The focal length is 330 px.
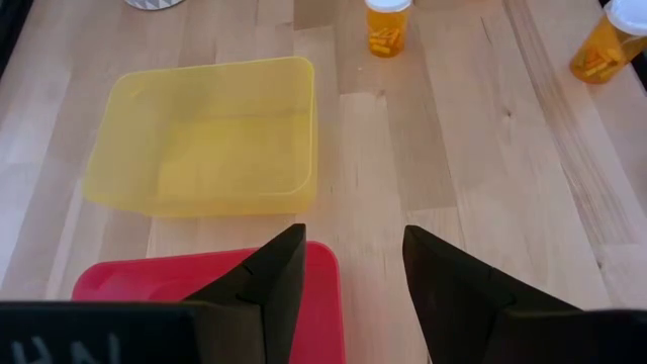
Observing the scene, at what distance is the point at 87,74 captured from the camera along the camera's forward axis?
400 mm

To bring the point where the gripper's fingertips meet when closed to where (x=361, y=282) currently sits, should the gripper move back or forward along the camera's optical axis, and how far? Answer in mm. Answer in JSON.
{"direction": "forward", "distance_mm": 157}

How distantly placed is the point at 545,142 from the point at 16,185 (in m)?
0.534

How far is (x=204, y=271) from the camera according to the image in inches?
9.05

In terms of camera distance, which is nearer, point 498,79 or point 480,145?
point 480,145

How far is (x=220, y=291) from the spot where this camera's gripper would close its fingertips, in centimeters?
5.5

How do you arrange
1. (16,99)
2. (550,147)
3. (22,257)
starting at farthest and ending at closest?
1. (16,99)
2. (22,257)
3. (550,147)

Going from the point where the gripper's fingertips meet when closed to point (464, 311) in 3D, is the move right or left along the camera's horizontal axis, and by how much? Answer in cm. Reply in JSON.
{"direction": "right", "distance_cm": 1.8}

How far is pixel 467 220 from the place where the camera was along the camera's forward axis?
0.274 metres

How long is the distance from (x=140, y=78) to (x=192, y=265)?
186 millimetres

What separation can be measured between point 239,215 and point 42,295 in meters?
0.193

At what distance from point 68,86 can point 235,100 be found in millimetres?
242

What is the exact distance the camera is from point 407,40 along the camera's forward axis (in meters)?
0.357

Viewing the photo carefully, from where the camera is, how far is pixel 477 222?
0.894ft

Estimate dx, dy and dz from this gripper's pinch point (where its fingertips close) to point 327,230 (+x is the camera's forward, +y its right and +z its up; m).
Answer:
(0.177, -0.010, -0.020)

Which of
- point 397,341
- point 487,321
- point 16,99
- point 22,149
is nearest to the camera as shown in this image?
point 487,321

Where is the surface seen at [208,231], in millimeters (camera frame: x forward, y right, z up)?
(301, -108, -42)

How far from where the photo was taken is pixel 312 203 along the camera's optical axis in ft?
0.970

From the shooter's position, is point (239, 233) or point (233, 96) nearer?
point (239, 233)

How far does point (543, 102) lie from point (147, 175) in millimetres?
387

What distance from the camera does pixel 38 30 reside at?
1.455ft

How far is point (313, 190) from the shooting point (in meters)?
0.284

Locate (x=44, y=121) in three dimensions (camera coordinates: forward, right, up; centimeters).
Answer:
(37.8, -32.9, 7.4)

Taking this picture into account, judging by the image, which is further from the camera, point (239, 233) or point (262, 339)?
point (239, 233)

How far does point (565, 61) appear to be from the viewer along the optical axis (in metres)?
0.322

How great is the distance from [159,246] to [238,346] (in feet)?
0.948

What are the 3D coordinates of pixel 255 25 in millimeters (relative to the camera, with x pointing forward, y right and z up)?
(395, -86, 194)
